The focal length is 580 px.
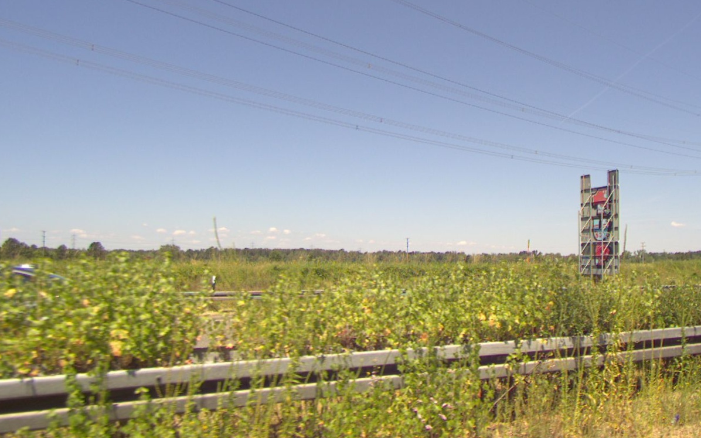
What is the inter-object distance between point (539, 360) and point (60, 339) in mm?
3622

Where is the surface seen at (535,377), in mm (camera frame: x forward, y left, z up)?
(4444, -1484, -1217)

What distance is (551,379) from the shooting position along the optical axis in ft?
13.2

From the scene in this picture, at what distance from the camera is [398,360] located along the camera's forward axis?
4340 millimetres

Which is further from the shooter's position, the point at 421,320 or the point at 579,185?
the point at 579,185

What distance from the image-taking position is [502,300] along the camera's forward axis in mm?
5022

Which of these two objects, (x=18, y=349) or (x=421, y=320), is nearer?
(x=18, y=349)

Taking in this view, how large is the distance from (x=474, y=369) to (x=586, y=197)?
110 feet

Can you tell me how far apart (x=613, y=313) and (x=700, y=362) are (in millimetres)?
1080

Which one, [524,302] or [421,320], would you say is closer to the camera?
[421,320]

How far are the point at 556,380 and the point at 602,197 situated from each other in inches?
1300

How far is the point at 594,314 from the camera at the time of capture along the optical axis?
17.3 ft

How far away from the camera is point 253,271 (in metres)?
27.1

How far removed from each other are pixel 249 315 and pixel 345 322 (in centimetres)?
78

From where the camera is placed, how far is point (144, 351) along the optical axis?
3776 millimetres

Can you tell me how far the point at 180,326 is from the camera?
12.6 ft

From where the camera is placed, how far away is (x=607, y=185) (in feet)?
110

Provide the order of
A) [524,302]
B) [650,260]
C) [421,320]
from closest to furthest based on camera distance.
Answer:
[421,320]
[524,302]
[650,260]

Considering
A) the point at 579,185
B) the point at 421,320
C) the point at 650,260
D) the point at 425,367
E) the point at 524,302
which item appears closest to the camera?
the point at 425,367

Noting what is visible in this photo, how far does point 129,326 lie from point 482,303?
2744mm

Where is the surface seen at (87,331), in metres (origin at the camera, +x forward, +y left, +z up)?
(3.67, 1.59, -0.66)

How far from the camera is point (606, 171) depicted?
33653 millimetres

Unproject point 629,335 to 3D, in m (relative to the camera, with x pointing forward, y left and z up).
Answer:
(5.39, -2.74, -1.09)
